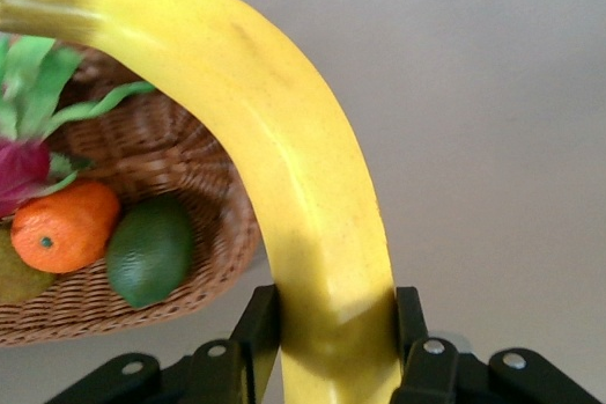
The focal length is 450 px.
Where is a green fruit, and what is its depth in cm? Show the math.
Pixel: (150, 244)
Edges: (121, 221), (182, 281)
Size in the image = √((182 − 121)² + (281 − 221)²) = 86 px
Actual size ≈ 6.8 cm
Distance from the camera = focal length × actual size ÷ size in the image = 450 × 6.8 ÷ 86 = 35.6 cm
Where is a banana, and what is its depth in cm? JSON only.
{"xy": [207, 50], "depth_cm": 12.6}
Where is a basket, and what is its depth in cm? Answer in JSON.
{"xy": [148, 146], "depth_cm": 37.3}
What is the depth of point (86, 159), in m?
0.370
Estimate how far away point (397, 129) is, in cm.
40.9
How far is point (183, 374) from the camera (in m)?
0.111
